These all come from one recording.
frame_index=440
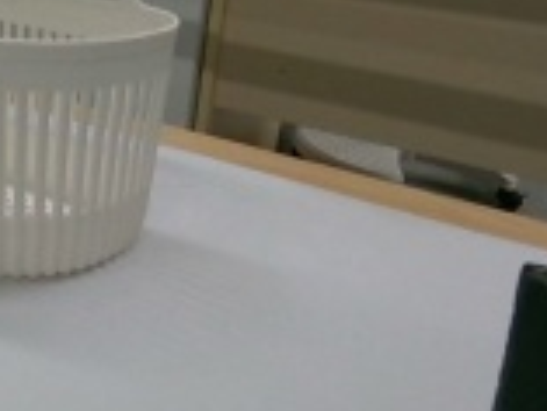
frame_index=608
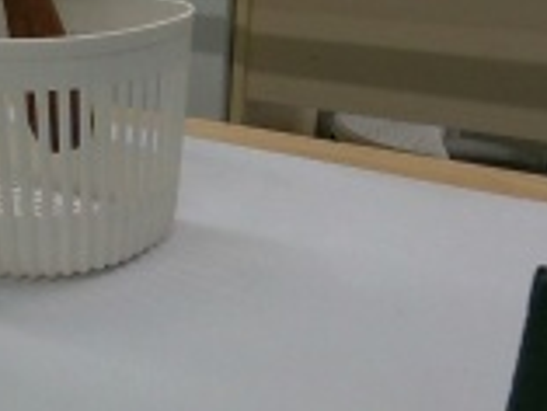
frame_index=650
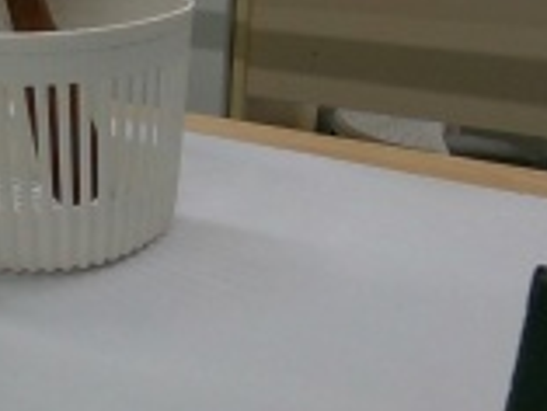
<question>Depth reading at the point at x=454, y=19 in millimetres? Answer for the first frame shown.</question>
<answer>1400mm</answer>
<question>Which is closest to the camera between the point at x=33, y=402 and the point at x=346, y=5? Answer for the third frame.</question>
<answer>The point at x=33, y=402</answer>
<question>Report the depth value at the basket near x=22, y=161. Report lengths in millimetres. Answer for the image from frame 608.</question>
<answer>276mm</answer>
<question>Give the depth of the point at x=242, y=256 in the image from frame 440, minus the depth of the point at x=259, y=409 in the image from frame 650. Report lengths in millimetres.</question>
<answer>116mm</answer>
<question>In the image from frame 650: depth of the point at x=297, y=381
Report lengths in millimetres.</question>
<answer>258mm</answer>
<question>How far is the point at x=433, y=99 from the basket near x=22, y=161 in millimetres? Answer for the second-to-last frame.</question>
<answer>1281mm</answer>
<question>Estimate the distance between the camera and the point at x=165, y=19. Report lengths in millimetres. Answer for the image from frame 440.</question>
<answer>324mm</answer>
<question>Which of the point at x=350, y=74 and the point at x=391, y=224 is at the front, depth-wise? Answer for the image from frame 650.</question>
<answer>The point at x=391, y=224</answer>
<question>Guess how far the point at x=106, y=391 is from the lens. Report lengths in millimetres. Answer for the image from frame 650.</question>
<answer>240mm</answer>
